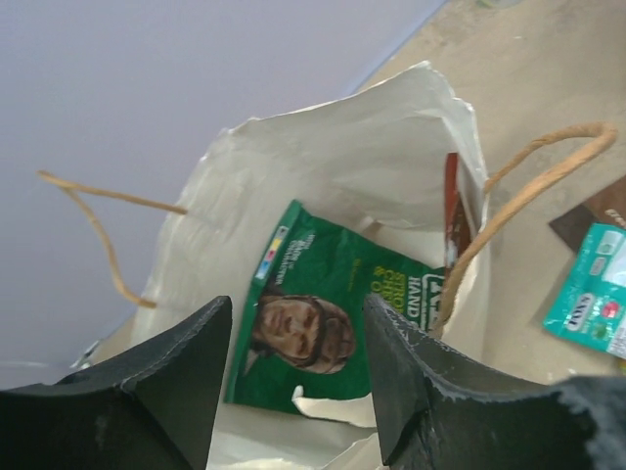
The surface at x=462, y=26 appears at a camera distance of 23.7 in.
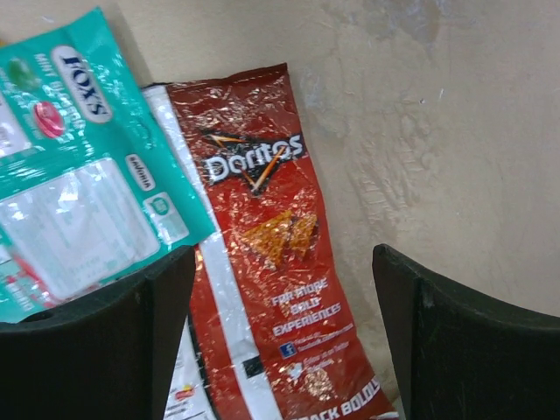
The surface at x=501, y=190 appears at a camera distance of 9.4 in.
